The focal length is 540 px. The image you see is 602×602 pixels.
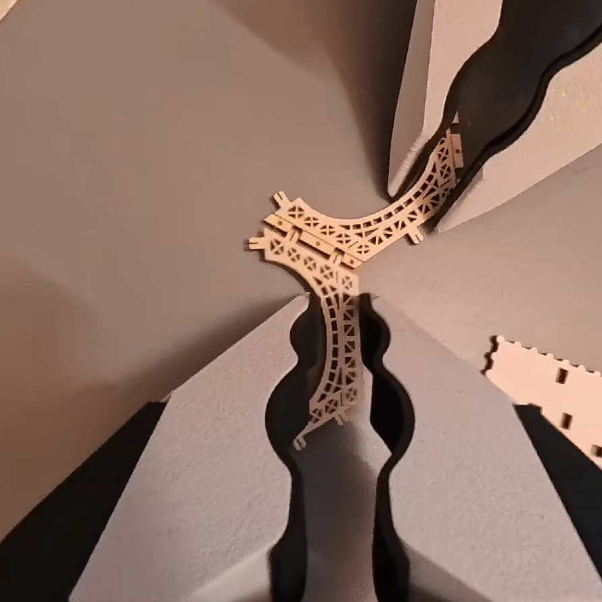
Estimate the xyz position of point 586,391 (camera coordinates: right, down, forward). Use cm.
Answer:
(8.9, 2.9, 16.0)

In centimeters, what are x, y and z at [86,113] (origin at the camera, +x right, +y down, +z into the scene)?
(-5.9, -5.1, 16.3)

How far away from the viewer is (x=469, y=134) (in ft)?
0.56

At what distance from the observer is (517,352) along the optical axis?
0.526 feet

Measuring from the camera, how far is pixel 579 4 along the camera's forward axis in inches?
7.10

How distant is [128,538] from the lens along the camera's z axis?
0.07 m

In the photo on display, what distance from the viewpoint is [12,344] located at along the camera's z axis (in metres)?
0.15

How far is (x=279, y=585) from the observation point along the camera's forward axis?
7.0 cm

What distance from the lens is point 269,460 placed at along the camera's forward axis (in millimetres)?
81

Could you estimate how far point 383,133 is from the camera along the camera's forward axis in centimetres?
16.9

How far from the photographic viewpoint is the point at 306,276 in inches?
6.26
